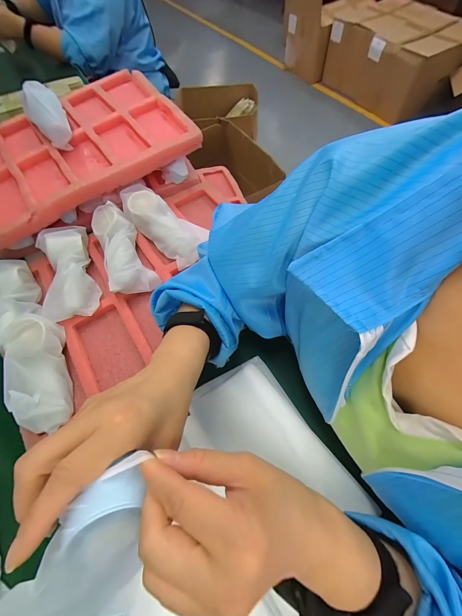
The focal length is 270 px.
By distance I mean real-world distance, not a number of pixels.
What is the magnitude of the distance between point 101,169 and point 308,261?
46.8 cm

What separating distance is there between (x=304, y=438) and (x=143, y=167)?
527mm

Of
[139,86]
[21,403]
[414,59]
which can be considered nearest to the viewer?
[21,403]

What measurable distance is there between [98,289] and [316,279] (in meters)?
0.40

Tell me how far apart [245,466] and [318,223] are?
17.9cm

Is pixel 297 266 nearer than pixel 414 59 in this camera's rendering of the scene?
Yes

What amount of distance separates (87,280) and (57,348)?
5.04 inches

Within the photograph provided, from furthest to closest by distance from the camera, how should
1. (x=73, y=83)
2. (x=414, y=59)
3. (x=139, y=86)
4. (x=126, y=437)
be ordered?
(x=414, y=59) → (x=73, y=83) → (x=139, y=86) → (x=126, y=437)

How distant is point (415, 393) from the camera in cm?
21.2

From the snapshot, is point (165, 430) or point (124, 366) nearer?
point (165, 430)

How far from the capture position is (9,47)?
0.86m

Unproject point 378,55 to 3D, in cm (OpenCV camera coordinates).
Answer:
(92.1, -158.2, 171.3)

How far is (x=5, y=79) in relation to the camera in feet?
3.49

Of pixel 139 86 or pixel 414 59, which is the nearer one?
pixel 139 86

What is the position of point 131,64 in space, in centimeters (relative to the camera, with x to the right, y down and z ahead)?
(-38.1, -92.5, 102.2)

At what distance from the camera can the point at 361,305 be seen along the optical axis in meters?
0.19

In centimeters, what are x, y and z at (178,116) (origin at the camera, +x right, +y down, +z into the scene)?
(-10.7, -38.8, 54.6)

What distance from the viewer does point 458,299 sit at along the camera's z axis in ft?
0.53

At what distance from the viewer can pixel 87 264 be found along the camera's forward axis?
19.12 inches

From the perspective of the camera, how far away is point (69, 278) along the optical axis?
0.43m

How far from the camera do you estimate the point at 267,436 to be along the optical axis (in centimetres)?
34.2

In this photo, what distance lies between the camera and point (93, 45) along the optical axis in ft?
2.79

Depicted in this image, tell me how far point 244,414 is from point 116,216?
39.6 cm
